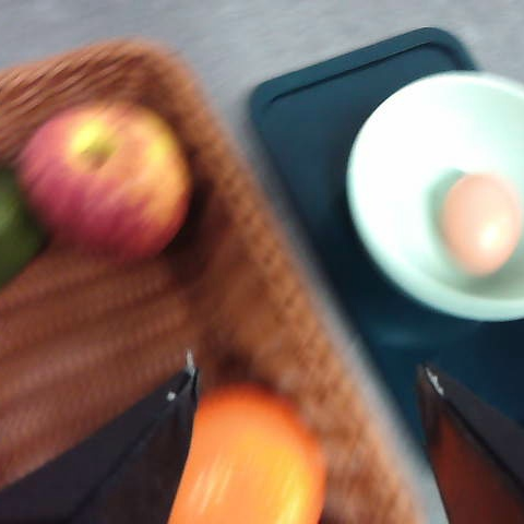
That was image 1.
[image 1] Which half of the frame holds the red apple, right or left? Left.
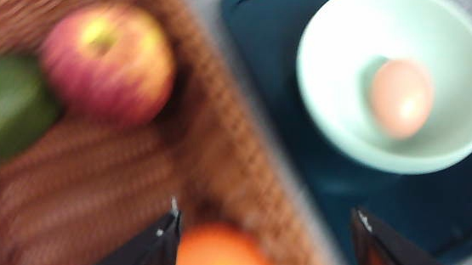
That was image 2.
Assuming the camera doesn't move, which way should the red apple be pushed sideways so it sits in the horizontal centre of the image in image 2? Right.
